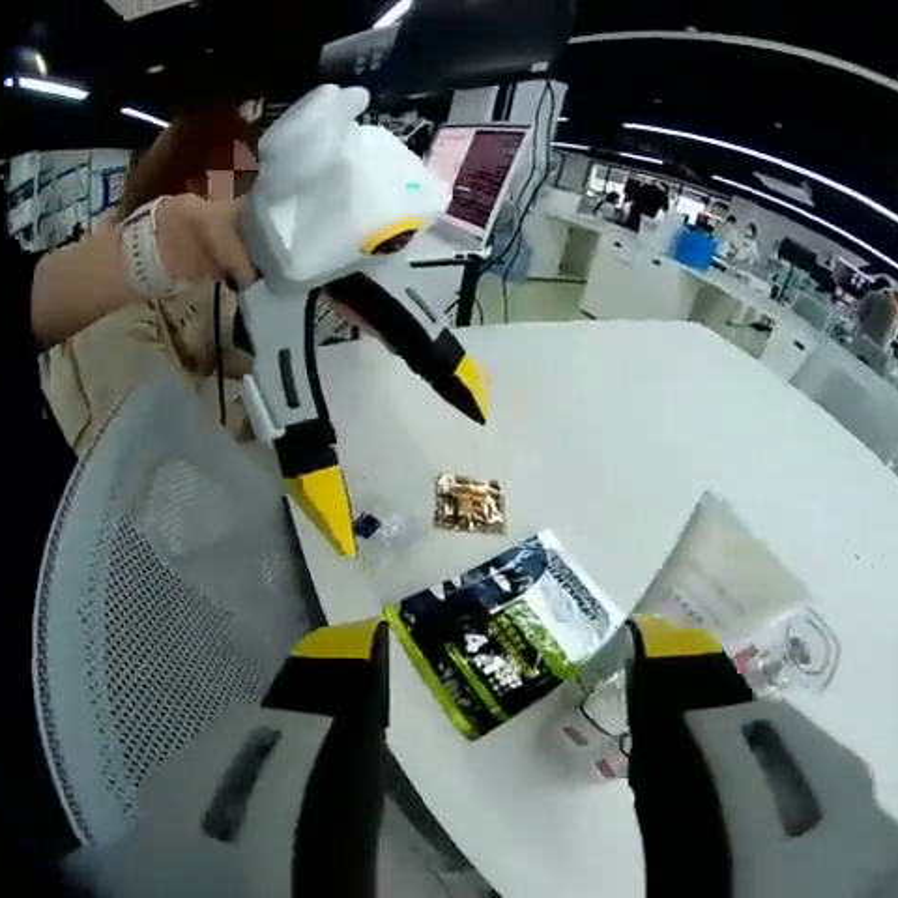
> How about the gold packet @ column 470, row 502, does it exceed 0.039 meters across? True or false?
True
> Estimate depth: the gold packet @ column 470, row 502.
35.8 centimeters
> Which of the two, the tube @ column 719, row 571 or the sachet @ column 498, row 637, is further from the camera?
The sachet
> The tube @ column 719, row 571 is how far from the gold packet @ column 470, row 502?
25.6 centimeters
